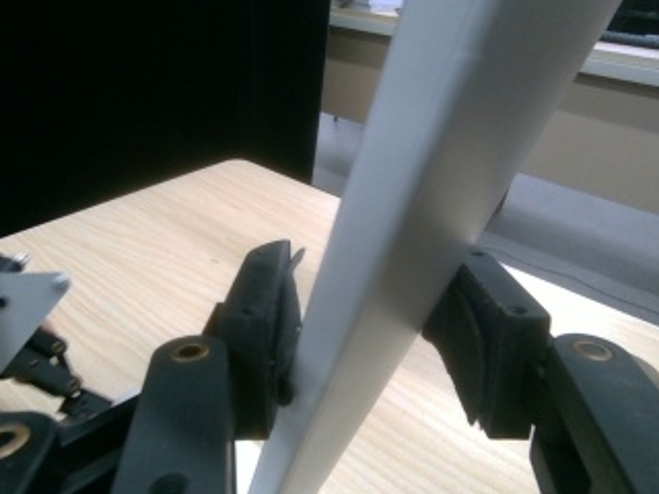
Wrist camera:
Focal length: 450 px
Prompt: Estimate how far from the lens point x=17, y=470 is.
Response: 49mm

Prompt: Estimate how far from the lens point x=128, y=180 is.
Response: 935mm

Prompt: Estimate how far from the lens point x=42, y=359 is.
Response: 234mm

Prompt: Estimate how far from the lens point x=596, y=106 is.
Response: 1324mm

